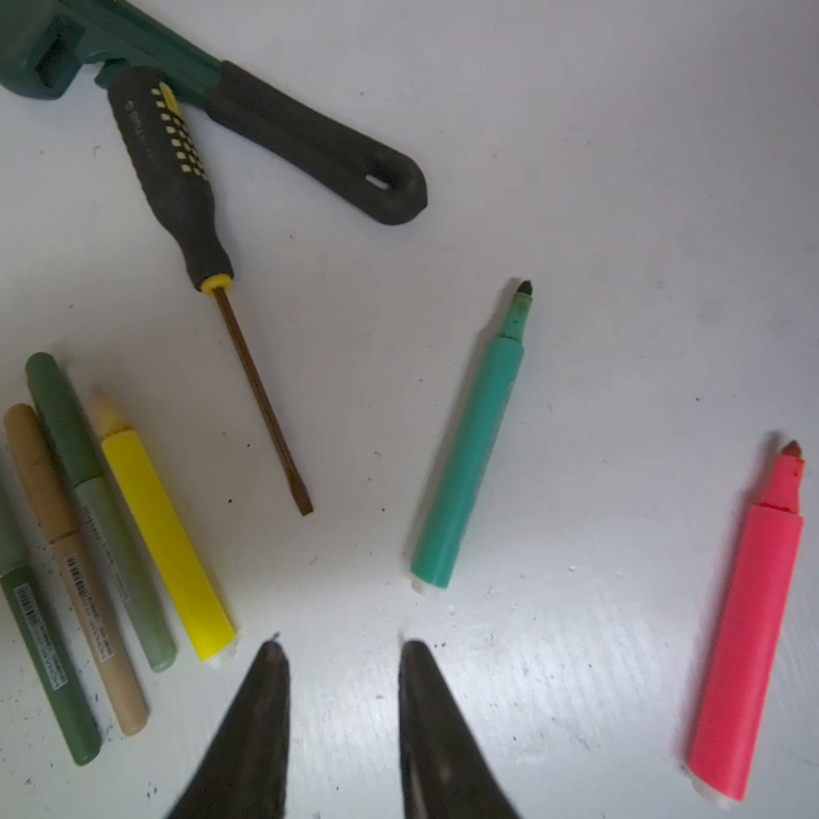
Question: Suppose the picture is rotated 270 degrees clockwise. Is the pink pen seen at column 749, row 639 then in the bottom or top half?
Answer: top

Question: If you scatter-plot the objects' pixel coordinates on matplotlib's default y-up axes without inverting them, which of the teal pen seen at column 469, row 454 or the pink pen seen at column 749, row 639 is plotted higher?
Answer: the pink pen

Question: If a caption for this image read 'the teal pen seen at column 469, row 454 is on the left, the pink pen seen at column 749, row 639 is on the right', would the caption contain an error?
Answer: no

Question: To open up the sideways distance to the teal pen seen at column 469, row 454, should the arm shift right or left as seen by the wrist camera?
Answer: left

